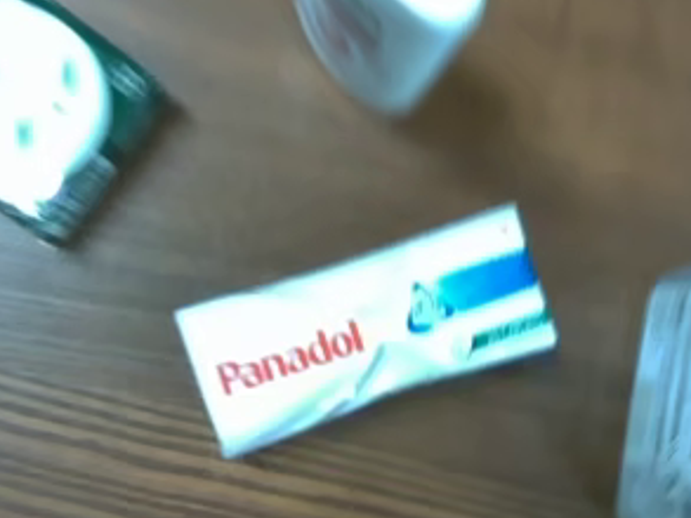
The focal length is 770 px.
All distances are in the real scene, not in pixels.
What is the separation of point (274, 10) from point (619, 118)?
5.52 inches

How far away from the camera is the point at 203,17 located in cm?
28.6

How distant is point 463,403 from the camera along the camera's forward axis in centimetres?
28.3

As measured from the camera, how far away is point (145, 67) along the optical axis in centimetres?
28.2

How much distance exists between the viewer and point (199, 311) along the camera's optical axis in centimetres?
25.0

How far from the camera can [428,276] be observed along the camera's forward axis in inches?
10.08

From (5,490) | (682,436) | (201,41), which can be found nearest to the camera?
(682,436)

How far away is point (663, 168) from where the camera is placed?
0.990ft

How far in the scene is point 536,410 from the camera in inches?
11.27

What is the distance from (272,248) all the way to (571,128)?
4.98 inches

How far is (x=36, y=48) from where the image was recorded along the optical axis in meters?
0.251

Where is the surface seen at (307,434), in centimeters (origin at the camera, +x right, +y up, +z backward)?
(-1.3, -6.3, -27.6)

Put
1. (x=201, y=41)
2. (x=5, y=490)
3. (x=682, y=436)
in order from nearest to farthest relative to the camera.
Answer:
1. (x=682, y=436)
2. (x=5, y=490)
3. (x=201, y=41)

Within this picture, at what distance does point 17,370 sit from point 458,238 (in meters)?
0.154

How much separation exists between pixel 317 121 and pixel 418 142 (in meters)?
0.038

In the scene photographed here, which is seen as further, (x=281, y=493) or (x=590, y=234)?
(x=590, y=234)

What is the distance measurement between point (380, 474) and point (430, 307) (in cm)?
6.8

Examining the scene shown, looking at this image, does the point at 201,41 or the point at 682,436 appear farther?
the point at 201,41

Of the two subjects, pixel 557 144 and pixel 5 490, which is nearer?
pixel 5 490

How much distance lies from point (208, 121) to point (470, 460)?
0.156 m

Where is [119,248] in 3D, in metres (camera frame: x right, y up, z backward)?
(-0.077, 0.003, -0.275)

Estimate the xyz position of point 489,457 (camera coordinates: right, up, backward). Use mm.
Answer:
(55, -75, -282)

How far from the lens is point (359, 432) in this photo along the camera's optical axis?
0.912 feet
